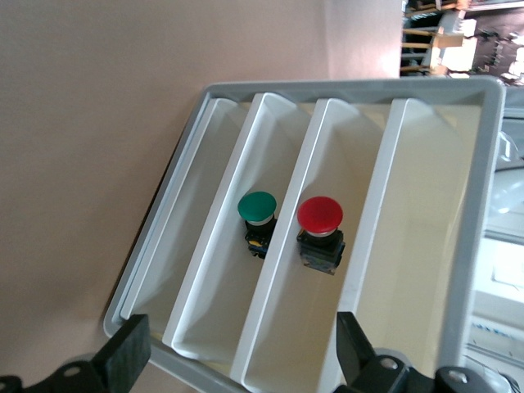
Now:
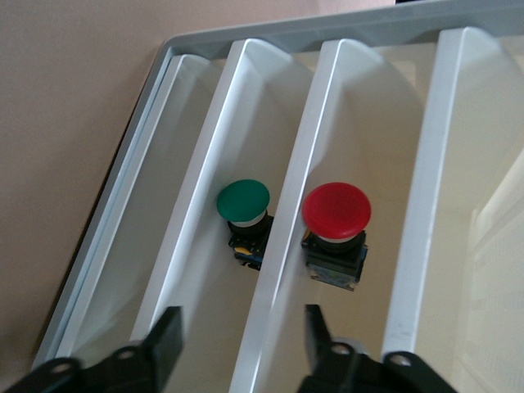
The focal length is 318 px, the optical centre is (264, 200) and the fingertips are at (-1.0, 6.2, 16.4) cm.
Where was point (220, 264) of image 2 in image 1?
[238, 253]
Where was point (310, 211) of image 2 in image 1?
[302, 215]
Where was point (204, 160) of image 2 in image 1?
[232, 177]
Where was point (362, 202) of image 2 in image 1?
[337, 209]
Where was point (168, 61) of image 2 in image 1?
[206, 102]
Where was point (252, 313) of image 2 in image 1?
[257, 289]
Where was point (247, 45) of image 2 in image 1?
[265, 97]
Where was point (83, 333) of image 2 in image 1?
[139, 298]
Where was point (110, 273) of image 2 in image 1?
[159, 258]
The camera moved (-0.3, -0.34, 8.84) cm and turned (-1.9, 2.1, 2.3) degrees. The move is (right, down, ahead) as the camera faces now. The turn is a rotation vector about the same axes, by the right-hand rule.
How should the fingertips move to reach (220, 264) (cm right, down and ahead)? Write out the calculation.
In image 1: (238, 253)
Lens distortion: small
With the camera's turn undone = (238, 253) rotated by (1.9, -2.1, -2.3) degrees = (228, 244)
Shift in y = 244 − 264 = -20 px
Pixels from centre = 244 − 200 = 44 px
Depth = (focal length × move down − pixels from centre × move ahead) / shift = (318 × (-0.34) − 44 × 8.84) / (-20) = (-108.12 − 388.96) / (-20) = -497.08 / (-20) = 24.9 cm
Right of the camera = (x − centre x) × depth / focal length = (220 − 264) × 24.9 / 318 = -3.4 cm
Down from the camera = (y − centre y) × depth / focal length = (264 − 200) × 24.9 / 318 = 5.0 cm
Offset = (right, down, depth) − fingertips = (-3.4, 5.0, 24.9) − (-1.0, 6.2, 16.4) = (-2.4, -1.2, 8.5) cm
Would closing now pinch that exact spot? no
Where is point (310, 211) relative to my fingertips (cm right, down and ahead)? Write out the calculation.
In image 1: (302, 215)
Lens distortion: small
With the camera's turn undone = (302, 215) rotated by (1.9, -2.1, -2.3) degrees = (291, 203)
Shift in x = 291 − 310 = -19 px
Pixels from centre = 291 − 264 = 27 px
Depth = (focal length × move right − pixels from centre × move ahead) / shift = (318 × (-0.3) − 27 × 8.84) / (-19) = (-95.4 − 238.68) / (-19) = -334.08 / (-19) = 17.6 cm
Right of the camera = (x − centre x) × depth / focal length = (310 − 264) × 17.6 / 318 = 2.5 cm
Down from the camera = (y − centre y) × depth / focal length = (211 − 200) × 17.6 / 318 = 0.6 cm
Offset = (right, down, depth) − fingertips = (2.5, 0.6, 17.6) − (-1.0, 6.2, 16.4) = (3.5, -5.6, 1.2) cm
Would closing now pinch that exact spot? no
